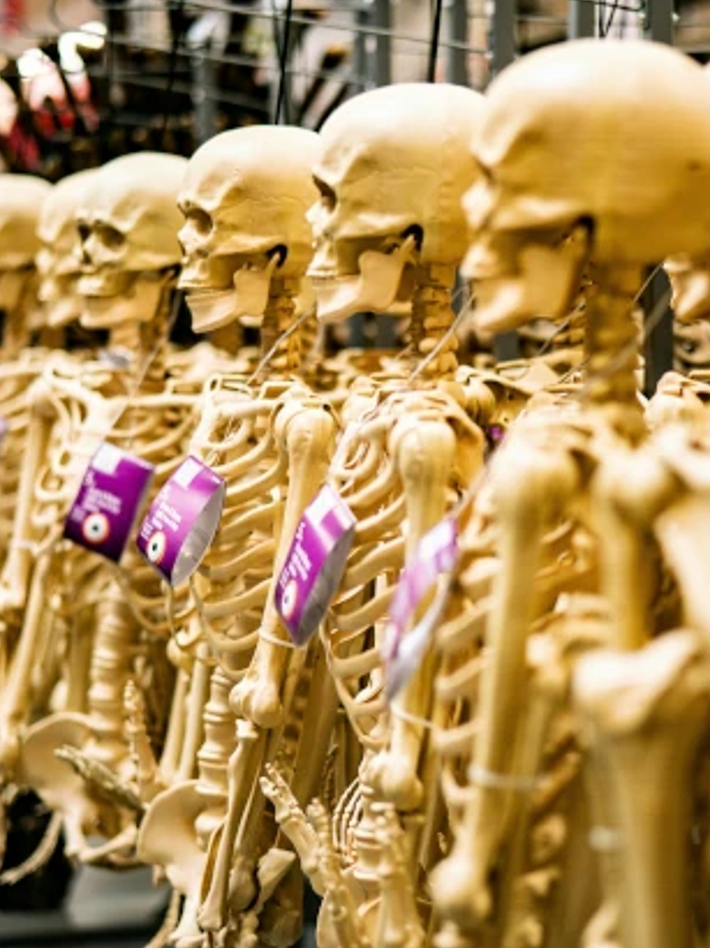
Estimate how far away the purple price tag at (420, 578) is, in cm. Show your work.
Edge pixels: (457, 520), (383, 648)
Physical span ≈ 16.1 cm
Span in the image = sqrt((457 - 383)^2 + (648 - 520)^2) = 148 px
Focal length ≈ 1990 px
Distance = focal length * physical span / span in the image = 1990 * 16.1 / 148 = 216.5 cm
